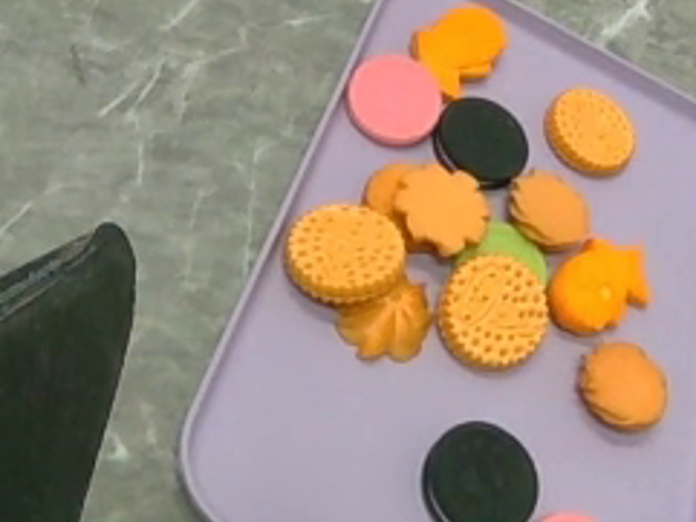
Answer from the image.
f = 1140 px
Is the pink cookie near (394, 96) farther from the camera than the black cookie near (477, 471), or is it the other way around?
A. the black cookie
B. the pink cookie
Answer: B. the pink cookie
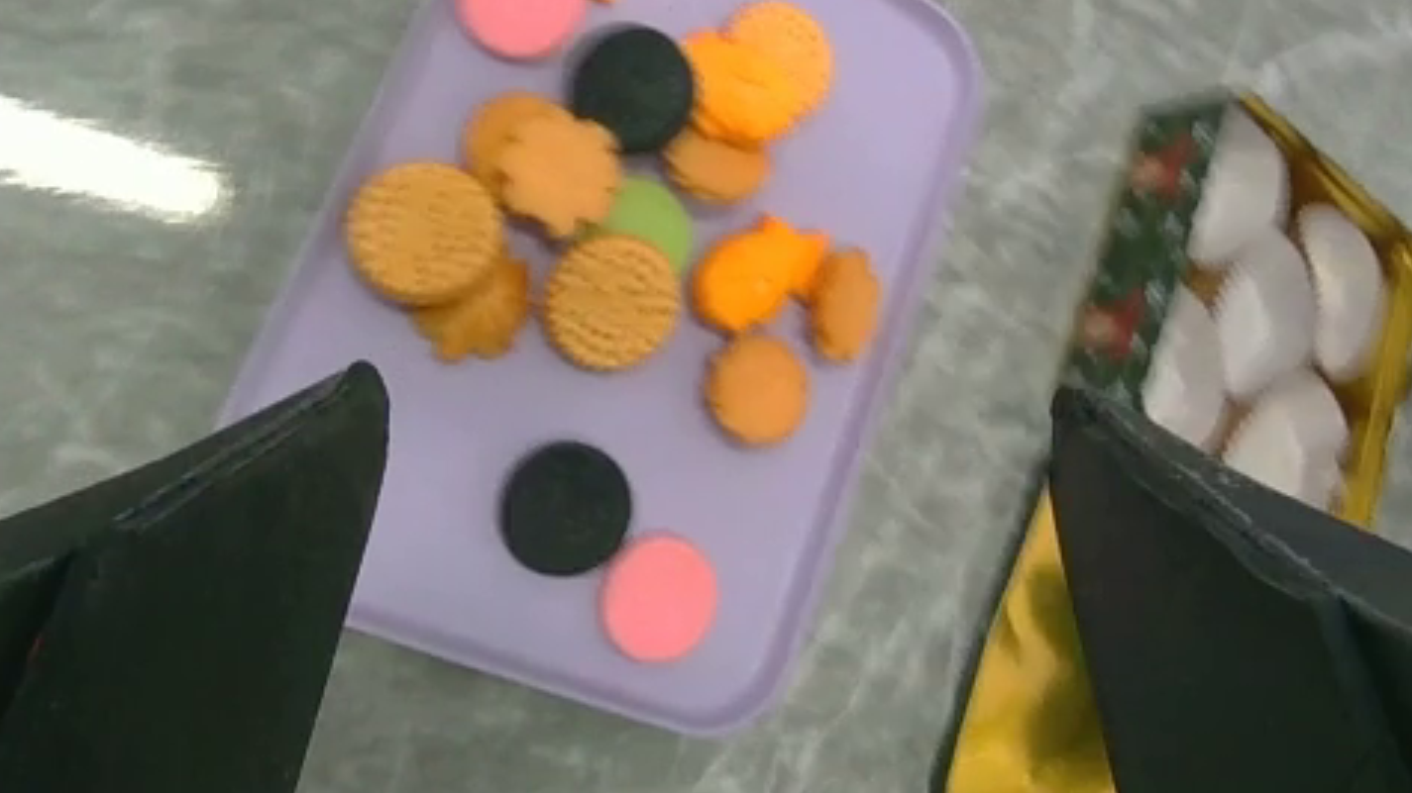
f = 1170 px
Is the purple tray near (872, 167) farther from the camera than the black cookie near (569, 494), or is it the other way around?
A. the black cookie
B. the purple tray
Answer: B. the purple tray
